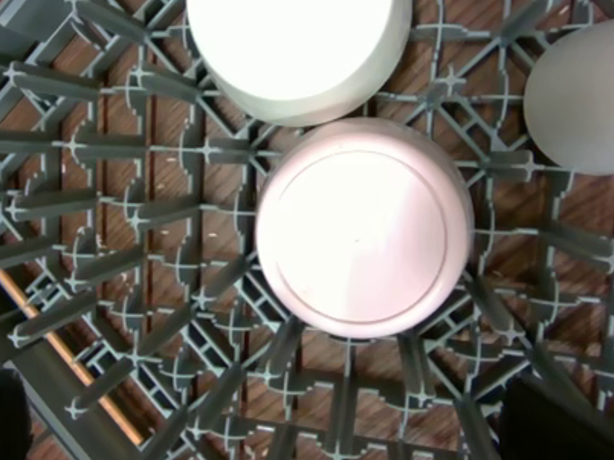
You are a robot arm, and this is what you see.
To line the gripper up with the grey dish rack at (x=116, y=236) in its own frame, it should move 10.8 cm to the left and 9.1 cm down.
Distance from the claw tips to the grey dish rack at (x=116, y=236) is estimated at 28.6 cm.
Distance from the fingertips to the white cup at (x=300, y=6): 18.7 cm.
